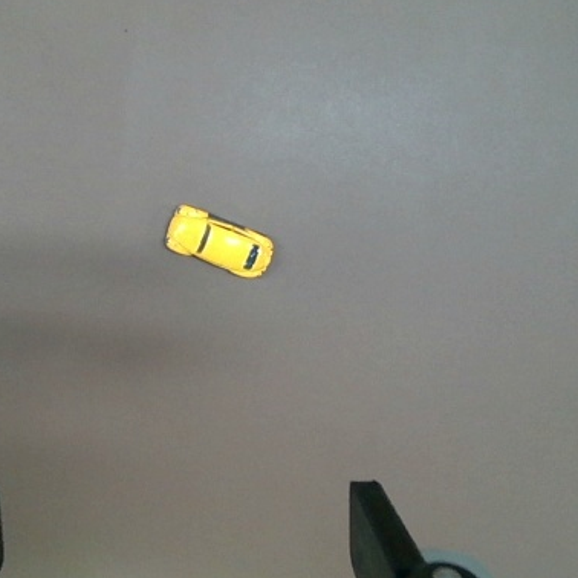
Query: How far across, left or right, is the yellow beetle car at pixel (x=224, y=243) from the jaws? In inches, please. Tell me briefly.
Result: About 0.9 in to the right, I think.
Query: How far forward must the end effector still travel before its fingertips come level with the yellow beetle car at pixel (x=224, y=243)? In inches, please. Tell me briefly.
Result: 16.2 in from the fingertips.
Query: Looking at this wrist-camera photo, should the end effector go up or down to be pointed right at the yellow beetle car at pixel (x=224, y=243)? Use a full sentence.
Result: Go up to aim at the yellow beetle car at pixel (x=224, y=243).
